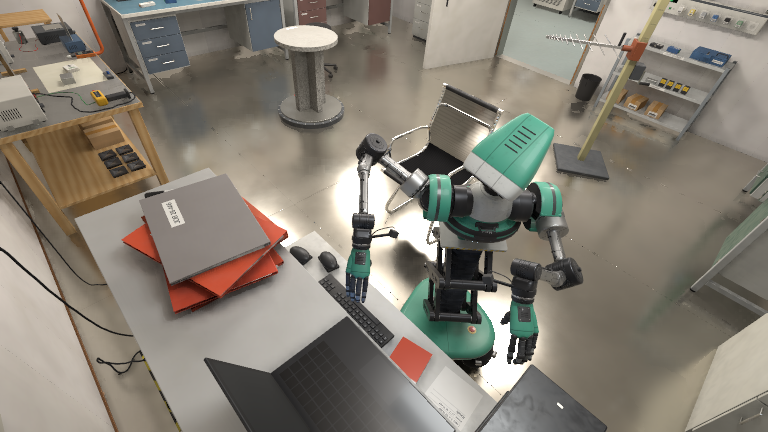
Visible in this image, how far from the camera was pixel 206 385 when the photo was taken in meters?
0.683

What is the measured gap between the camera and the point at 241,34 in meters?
4.699

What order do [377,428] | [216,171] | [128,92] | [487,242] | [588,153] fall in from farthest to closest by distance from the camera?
[588,153]
[216,171]
[128,92]
[487,242]
[377,428]

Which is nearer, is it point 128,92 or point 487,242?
point 487,242

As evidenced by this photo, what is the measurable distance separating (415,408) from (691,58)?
4861 millimetres

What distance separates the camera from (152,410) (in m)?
1.862

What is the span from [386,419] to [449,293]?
4.202 ft

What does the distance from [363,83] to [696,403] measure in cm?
429.1

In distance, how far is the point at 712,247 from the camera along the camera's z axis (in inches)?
117.47

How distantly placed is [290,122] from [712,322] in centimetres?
382.8

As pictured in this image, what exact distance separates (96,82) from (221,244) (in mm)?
2613

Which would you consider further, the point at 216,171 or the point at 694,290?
the point at 216,171

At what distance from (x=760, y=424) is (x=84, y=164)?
14.171 feet

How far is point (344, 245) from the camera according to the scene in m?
2.734

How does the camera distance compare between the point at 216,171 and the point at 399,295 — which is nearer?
the point at 399,295

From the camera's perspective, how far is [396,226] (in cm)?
291.3

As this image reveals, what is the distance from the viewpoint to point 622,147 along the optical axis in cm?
400.9

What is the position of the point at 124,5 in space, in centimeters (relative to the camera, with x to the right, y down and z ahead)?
(-263.3, -213.6, 376.4)

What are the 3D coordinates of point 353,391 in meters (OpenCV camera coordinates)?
(-0.056, 0.322, 0.680)

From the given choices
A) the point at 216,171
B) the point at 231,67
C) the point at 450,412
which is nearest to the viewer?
the point at 450,412

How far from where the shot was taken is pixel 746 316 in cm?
252.0

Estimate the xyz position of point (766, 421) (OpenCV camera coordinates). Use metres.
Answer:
(1.658, 0.891, 1.608)

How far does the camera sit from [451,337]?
1.977 meters
